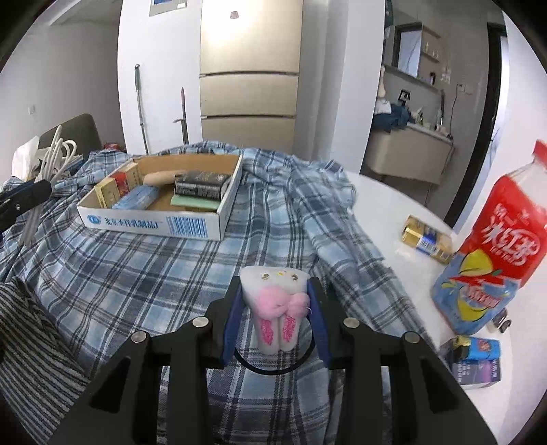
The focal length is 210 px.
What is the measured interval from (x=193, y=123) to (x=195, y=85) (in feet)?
1.07

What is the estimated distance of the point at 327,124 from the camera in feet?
4.13

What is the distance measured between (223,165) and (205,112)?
2.786ft

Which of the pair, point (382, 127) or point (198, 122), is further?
point (198, 122)

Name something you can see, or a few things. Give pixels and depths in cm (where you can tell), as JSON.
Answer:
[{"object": "cable", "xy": [56, 154]}, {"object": "gold packet", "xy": [427, 240], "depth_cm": 23.4}, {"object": "blue plaid shirt", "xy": [137, 267], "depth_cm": 19.9}, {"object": "white table", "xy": [393, 205], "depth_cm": 34.3}, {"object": "red drink bottle", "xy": [492, 253]}, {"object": "small white plush toy", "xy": [274, 301], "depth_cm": 9.7}]

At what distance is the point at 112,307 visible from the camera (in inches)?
6.10

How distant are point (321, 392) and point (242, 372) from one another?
6.1 centimetres

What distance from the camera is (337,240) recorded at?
20.9cm

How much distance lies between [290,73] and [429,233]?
3.346ft

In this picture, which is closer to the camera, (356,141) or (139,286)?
(139,286)

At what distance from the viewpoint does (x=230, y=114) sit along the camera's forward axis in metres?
1.00

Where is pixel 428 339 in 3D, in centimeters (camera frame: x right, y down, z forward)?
(15.2, 10.8, 14.1)

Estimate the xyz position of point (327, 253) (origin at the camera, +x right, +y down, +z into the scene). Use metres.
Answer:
(0.050, 0.023, 0.190)

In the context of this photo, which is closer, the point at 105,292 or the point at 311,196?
the point at 105,292

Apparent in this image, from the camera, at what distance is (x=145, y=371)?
0.159 ft

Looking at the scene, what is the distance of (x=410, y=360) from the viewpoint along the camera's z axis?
0.166 feet

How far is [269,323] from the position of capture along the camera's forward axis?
0.328ft

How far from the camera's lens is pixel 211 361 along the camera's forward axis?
6.3cm
